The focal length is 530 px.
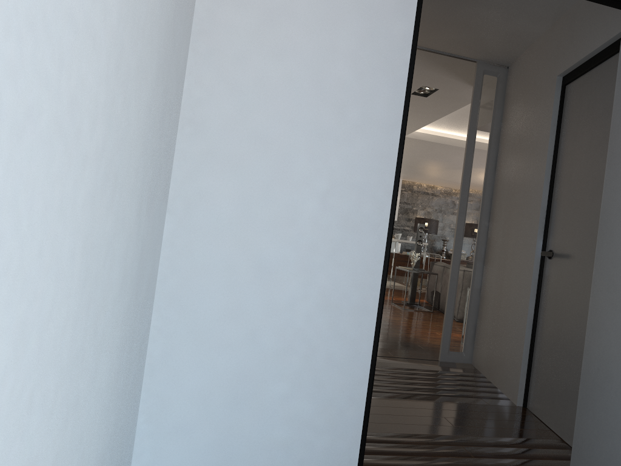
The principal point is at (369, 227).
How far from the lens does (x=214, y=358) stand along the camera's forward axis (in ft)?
5.93

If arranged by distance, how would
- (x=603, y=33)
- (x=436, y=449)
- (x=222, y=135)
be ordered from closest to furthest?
(x=222, y=135), (x=436, y=449), (x=603, y=33)

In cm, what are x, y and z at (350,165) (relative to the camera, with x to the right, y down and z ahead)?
(-7, -22, 192)

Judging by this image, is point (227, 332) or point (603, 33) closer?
point (227, 332)

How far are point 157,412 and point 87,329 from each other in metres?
0.98

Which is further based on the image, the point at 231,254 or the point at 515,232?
the point at 515,232

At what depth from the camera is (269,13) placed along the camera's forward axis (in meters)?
1.84

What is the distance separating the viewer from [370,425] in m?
2.64

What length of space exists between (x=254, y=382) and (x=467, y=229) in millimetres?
2905

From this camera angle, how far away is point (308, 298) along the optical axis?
1.89 m

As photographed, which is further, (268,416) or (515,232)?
(515,232)

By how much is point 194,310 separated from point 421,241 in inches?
266

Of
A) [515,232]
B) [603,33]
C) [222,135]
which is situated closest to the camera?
[222,135]

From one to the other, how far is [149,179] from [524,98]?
3.24m

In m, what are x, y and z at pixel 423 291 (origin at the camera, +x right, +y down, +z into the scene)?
(1.12, 1.32, 11.04)

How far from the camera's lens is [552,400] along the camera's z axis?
2.97 m

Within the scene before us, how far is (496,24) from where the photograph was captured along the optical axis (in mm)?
3691

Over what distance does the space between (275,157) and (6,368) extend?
4.38 feet

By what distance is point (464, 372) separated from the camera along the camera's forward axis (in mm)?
4064

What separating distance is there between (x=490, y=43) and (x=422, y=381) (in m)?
2.53

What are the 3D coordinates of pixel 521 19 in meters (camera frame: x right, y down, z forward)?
(1.02, -1.39, 3.56)

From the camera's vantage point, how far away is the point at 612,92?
275 centimetres

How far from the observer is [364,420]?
77.5 inches
